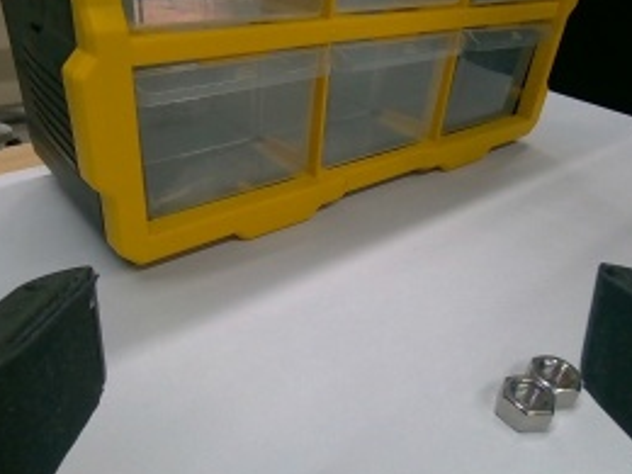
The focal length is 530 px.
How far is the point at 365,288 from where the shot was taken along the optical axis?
289mm

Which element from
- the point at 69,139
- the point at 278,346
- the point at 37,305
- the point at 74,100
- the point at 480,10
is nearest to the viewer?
the point at 37,305

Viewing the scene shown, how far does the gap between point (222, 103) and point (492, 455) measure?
20.8cm

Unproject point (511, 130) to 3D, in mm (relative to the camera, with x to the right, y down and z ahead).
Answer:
(166, -91, 464)

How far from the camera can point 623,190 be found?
0.423 m

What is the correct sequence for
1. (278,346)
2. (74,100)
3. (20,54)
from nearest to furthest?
(74,100)
(278,346)
(20,54)

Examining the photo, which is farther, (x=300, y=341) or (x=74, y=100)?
(x=300, y=341)

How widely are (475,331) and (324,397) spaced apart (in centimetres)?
9.0

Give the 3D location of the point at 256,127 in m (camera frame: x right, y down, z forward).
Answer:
(-0.034, -0.062, 0.301)

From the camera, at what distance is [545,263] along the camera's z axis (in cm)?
32.5

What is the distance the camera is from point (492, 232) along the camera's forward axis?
352mm

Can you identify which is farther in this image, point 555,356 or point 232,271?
point 232,271

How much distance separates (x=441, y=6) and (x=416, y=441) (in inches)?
10.75

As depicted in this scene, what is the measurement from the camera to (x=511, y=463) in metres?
0.204

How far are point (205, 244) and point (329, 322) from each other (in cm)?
9.4

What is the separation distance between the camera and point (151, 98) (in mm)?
238

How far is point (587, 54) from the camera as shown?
3.130 ft

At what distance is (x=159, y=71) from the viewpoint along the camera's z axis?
23.7 cm

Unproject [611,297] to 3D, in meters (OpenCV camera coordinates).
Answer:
(0.044, 0.009, 0.080)

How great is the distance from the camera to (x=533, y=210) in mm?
383

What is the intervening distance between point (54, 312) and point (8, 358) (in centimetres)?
1.2

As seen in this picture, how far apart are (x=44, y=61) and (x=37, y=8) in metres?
0.025

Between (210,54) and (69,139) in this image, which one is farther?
(69,139)
